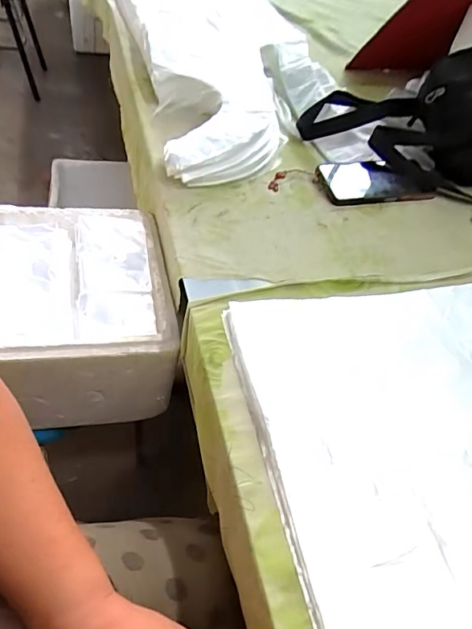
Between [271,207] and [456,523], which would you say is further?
[271,207]

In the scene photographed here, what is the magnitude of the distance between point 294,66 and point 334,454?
778 mm

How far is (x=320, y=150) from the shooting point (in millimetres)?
744

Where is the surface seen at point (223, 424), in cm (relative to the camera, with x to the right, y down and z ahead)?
(-1.2, 9.8, 37.9)

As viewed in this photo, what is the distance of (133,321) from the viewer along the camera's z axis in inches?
20.18

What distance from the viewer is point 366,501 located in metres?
0.341

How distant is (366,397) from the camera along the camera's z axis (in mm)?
405

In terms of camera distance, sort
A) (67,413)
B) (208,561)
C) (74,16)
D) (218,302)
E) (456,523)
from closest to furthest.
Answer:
(456,523) < (208,561) < (218,302) < (67,413) < (74,16)

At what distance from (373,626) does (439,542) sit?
83mm

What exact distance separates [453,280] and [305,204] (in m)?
0.209

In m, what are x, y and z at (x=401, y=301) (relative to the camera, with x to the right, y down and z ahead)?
(0.176, -0.009, 0.512)

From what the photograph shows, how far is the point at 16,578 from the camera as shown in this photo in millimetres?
227

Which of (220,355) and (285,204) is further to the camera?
(285,204)

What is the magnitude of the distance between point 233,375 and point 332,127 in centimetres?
46.3

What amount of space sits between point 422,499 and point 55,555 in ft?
0.899

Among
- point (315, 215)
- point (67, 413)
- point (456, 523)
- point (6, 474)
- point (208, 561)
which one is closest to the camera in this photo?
point (6, 474)

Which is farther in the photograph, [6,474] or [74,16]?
[74,16]

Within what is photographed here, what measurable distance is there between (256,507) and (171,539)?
12.0cm

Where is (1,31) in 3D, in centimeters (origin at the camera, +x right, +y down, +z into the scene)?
(-114.1, -133.1, 225.8)

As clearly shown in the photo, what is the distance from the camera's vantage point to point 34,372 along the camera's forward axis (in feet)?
1.542

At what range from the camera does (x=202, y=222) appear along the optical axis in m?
0.589

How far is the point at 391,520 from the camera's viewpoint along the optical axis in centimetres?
33.5

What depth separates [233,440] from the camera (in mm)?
369
